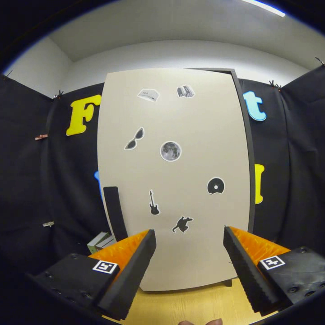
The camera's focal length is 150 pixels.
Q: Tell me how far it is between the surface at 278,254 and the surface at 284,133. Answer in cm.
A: 99.1 centimeters
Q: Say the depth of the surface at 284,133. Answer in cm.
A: 69.9 centimeters
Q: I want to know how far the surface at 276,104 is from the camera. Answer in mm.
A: 709 millimeters
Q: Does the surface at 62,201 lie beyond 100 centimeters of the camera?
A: no
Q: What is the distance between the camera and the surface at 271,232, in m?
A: 0.683 meters
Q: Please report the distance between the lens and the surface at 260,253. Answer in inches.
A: 2.7 inches
